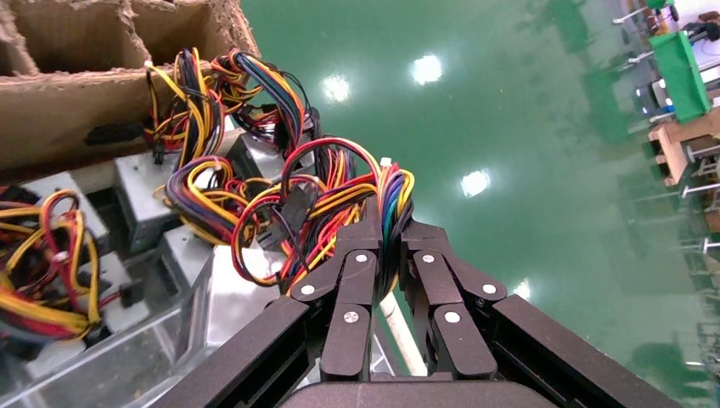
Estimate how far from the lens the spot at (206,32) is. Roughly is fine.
0.44 metres.

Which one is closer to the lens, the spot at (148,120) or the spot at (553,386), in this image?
The spot at (553,386).

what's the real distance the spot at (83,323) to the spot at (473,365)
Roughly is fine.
0.32 metres.

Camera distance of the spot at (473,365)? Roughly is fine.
0.07 metres.

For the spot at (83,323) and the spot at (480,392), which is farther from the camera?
The spot at (83,323).

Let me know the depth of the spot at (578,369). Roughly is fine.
0.07 metres.

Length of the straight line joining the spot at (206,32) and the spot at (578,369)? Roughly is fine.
0.50 metres.

